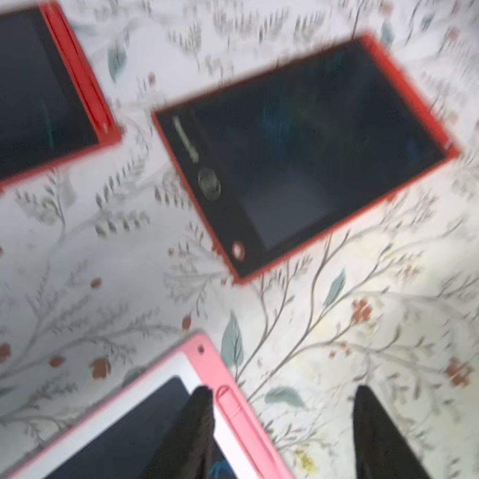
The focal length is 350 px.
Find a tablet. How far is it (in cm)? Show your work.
Location: (309, 140)
Endpoints: (262, 72), (349, 218)
Size in pixels = √((349 - 262)² + (218 - 72)²) = 170 px
Physical size ≈ 13.8 cm
Distance = focal length · physical size / size in pixels = 350 · 13.8 / 170 = 28.4 cm
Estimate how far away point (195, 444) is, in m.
0.075
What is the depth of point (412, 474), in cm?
6.5
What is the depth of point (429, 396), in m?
0.230
